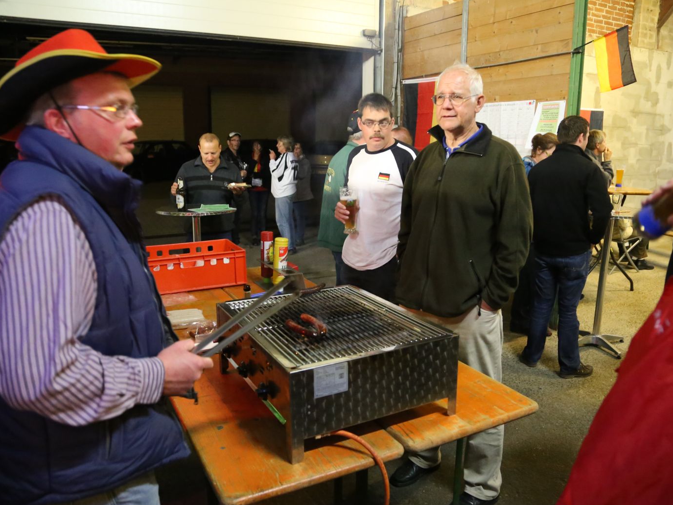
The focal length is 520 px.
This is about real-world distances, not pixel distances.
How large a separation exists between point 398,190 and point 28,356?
2.55 m

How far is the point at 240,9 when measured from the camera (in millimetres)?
6151

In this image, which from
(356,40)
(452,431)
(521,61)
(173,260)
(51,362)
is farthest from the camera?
(356,40)

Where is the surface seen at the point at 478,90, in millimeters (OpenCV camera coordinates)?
(679, -774, 2468)

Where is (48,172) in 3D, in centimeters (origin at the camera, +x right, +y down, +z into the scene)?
(-63, -17, 116)

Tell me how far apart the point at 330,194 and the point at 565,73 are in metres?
2.31

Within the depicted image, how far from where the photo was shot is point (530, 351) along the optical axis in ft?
14.3

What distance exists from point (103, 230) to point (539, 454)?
287 cm

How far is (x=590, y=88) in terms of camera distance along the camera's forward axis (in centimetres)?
880

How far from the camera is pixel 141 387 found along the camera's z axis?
120 cm

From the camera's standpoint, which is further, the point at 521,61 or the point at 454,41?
the point at 454,41

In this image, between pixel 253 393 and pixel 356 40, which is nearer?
pixel 253 393

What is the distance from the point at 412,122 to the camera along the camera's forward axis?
660 centimetres

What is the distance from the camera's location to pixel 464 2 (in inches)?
216

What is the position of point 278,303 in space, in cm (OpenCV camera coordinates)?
(-19, 17, 172)

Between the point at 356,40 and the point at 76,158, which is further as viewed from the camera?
the point at 356,40

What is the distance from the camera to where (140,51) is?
11.0 metres

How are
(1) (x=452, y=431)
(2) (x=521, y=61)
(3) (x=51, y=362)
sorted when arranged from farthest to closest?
(2) (x=521, y=61), (1) (x=452, y=431), (3) (x=51, y=362)

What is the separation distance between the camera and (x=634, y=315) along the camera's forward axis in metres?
5.54

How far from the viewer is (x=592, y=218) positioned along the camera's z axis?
3943mm

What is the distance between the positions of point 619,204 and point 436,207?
18.4 feet

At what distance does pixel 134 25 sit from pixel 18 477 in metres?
5.58

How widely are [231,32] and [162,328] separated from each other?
560cm
